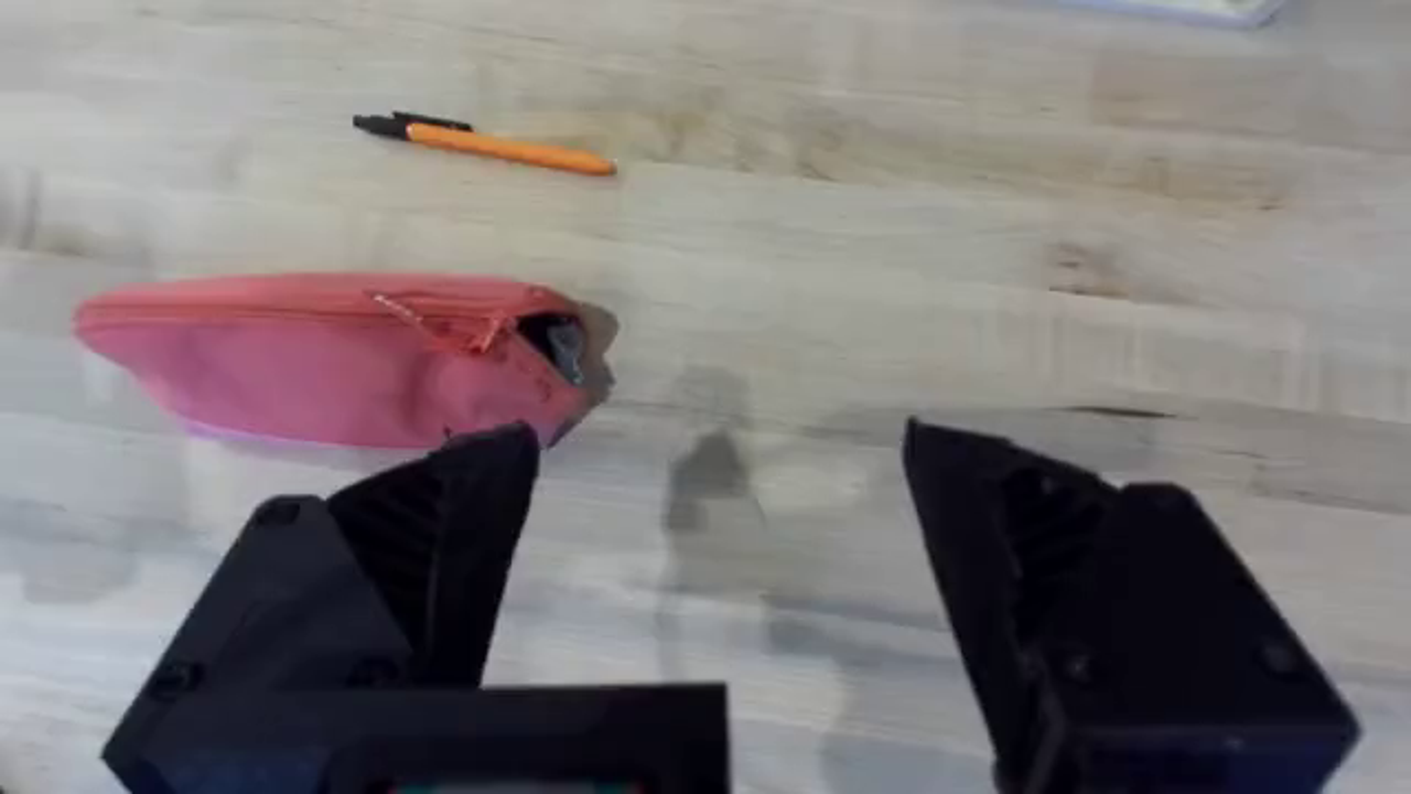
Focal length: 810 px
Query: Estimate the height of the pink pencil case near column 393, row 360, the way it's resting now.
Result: 9.1 centimetres
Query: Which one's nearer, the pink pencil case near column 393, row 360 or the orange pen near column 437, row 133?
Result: the pink pencil case
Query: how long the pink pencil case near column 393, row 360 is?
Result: 21.5 centimetres
